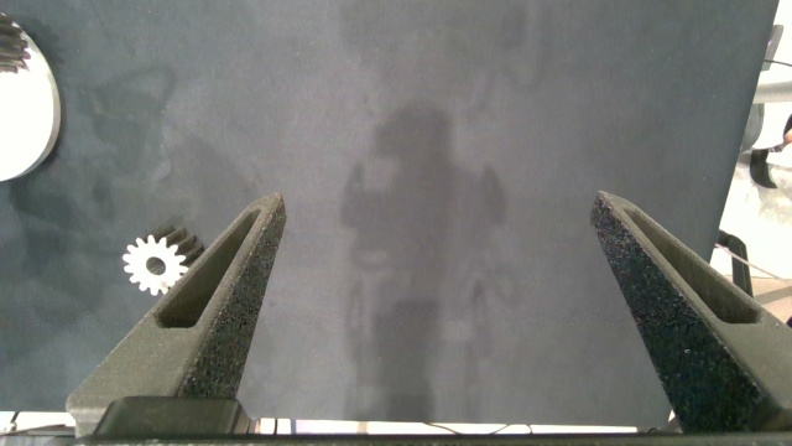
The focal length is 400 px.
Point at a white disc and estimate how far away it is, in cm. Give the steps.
Position in the image: (22, 112)
Edges: (30, 39), (30, 171)
Span in pixels = 171 − 39 = 132 px
Physical span ≈ 9.8 cm
Depth = focal length × physical span ÷ span in pixels = 400 × 9.8 ÷ 132 = 29.7 cm
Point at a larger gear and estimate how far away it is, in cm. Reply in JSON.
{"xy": [156, 263], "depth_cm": 32.4}
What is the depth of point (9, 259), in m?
0.344
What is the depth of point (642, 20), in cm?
29.5
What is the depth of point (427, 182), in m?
0.327
